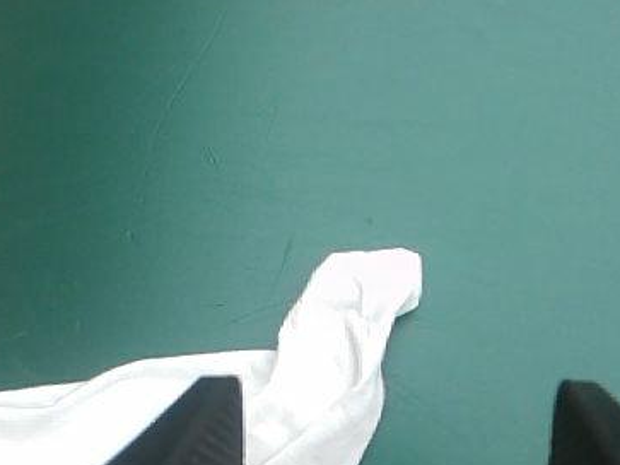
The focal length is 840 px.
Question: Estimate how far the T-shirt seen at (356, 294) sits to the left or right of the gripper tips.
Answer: Left 1.6 centimetres.

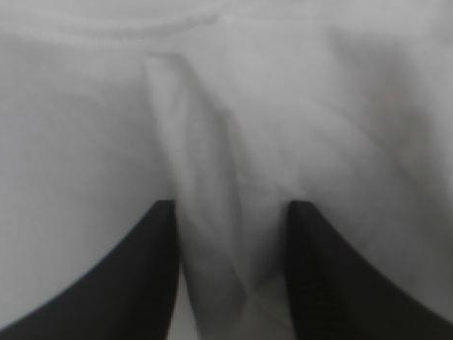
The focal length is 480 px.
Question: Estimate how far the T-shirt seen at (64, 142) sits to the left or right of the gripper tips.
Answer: Left 4.6 centimetres.

